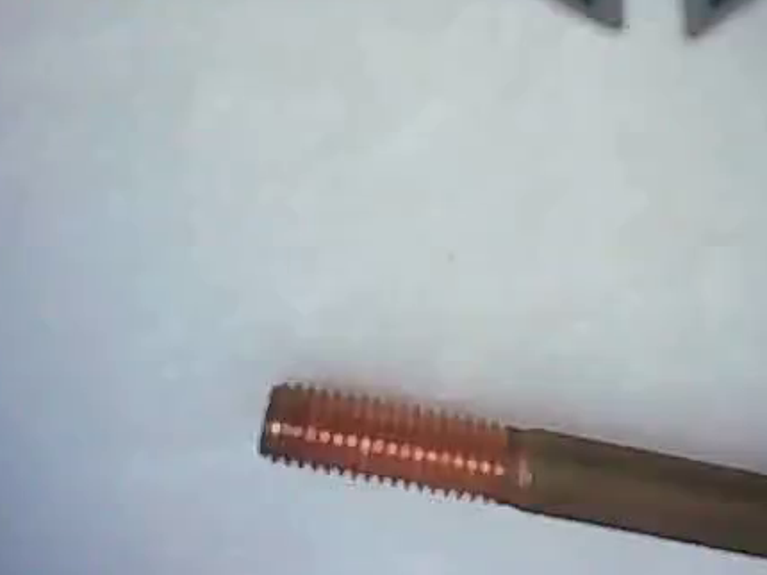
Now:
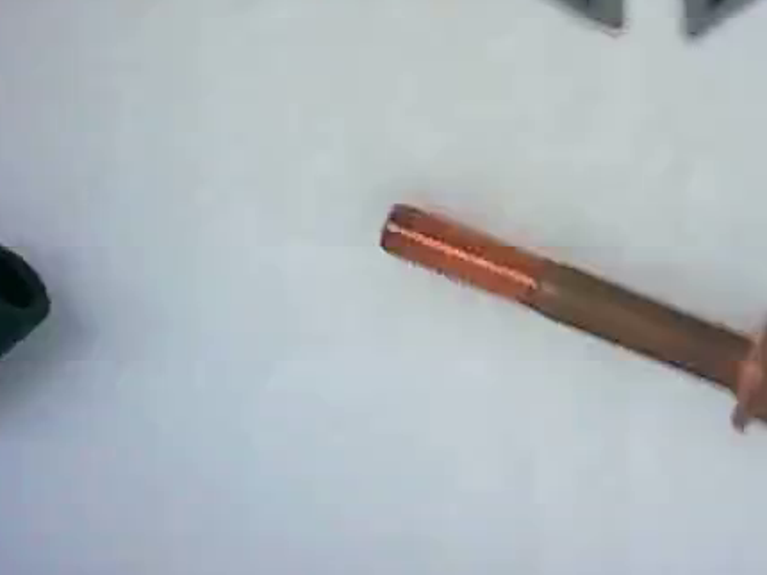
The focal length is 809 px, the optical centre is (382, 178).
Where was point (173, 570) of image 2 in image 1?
out of view
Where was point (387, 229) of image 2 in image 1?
moved
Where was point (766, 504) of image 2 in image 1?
out of view
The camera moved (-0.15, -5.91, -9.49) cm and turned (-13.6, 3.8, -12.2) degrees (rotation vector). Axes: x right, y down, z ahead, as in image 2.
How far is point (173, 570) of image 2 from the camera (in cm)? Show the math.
Match in image 1: out of view, so can't triangulate
Depth ≈ 25.0 cm
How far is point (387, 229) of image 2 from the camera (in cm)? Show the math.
Match in image 1: it moved, so can't triangulate
Depth ≈ 25.8 cm
